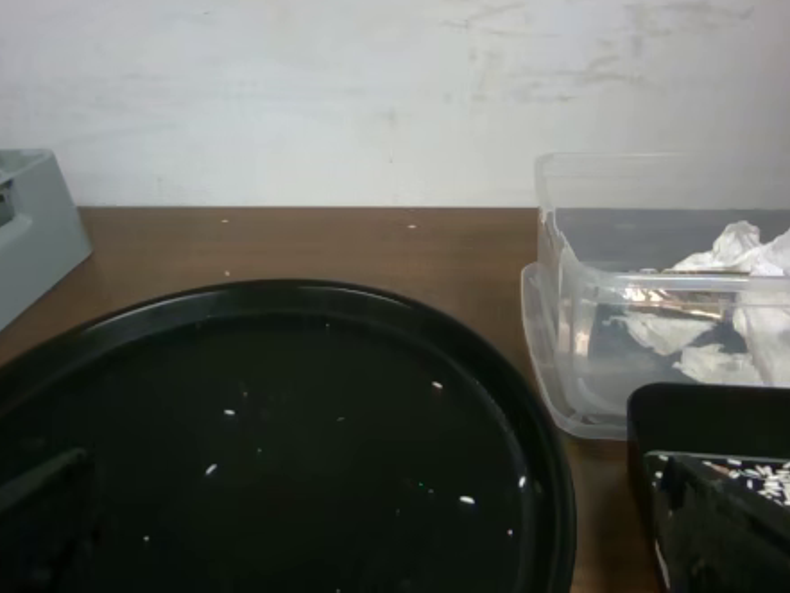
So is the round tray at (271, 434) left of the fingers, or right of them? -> left
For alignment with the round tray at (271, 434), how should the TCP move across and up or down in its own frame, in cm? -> left: 6cm; down: 16cm
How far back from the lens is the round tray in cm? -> 34cm
